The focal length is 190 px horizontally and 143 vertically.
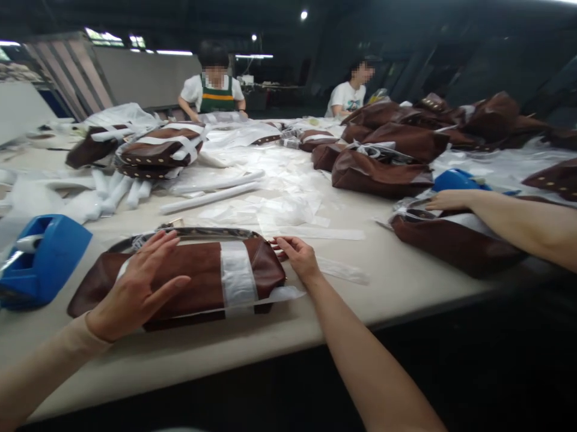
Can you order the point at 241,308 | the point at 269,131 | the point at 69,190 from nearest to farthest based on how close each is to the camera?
1. the point at 241,308
2. the point at 69,190
3. the point at 269,131

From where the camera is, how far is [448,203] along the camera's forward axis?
55.8 cm

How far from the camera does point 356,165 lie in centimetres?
72.1

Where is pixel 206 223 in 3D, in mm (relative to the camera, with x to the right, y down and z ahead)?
(-216, 27, 478)

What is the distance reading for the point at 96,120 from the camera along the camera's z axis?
0.88 metres

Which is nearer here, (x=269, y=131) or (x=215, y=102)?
(x=269, y=131)

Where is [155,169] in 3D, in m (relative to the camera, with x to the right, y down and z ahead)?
(-0.426, -0.203, 0.545)

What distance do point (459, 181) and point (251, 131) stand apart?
93.6cm

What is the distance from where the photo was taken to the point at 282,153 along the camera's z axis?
97.5 centimetres

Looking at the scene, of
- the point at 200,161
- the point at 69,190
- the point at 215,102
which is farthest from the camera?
the point at 215,102

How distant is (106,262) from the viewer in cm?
28.5

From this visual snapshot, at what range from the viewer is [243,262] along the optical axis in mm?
338

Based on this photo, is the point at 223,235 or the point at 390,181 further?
the point at 390,181

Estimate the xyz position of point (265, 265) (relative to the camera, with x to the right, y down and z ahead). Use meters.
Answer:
(-0.044, 0.120, 0.349)

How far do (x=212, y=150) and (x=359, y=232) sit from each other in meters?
0.86

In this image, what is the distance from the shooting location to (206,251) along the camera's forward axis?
0.34m

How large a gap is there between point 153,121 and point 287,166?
968 millimetres

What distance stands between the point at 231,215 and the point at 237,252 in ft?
0.65

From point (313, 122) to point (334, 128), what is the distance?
34.1 centimetres

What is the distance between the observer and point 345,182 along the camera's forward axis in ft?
2.39

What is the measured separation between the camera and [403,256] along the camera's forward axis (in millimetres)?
510

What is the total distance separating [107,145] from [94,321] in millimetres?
754
